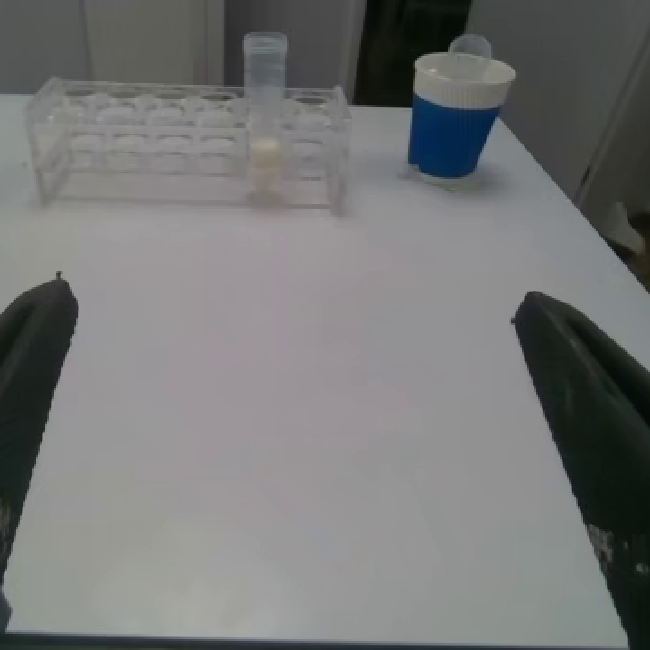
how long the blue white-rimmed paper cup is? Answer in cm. 9.6
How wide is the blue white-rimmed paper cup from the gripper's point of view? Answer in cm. 6.5
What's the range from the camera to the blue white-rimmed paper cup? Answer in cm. 44.8
